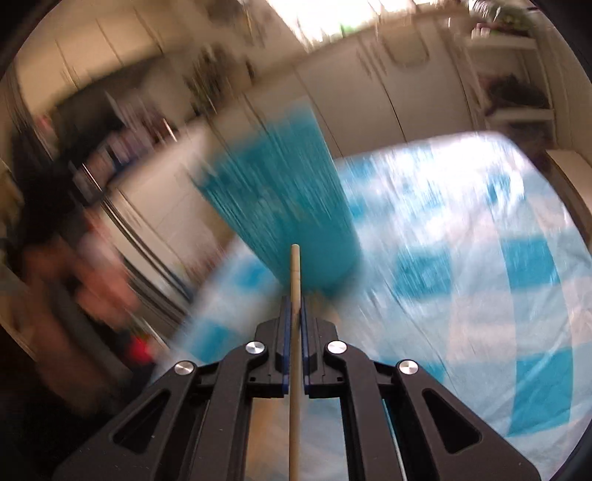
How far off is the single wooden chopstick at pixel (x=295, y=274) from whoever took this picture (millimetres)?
Roughly 135 mm.
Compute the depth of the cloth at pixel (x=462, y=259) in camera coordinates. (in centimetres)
I'd say 16.3 cm.
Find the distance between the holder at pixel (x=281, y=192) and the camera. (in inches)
Maybe 6.4 in.
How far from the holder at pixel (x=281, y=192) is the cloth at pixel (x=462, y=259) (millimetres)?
Somewhere around 167 mm.
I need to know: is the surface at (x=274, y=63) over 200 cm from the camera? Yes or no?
no
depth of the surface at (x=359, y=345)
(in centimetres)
Depth: 16.5 cm.
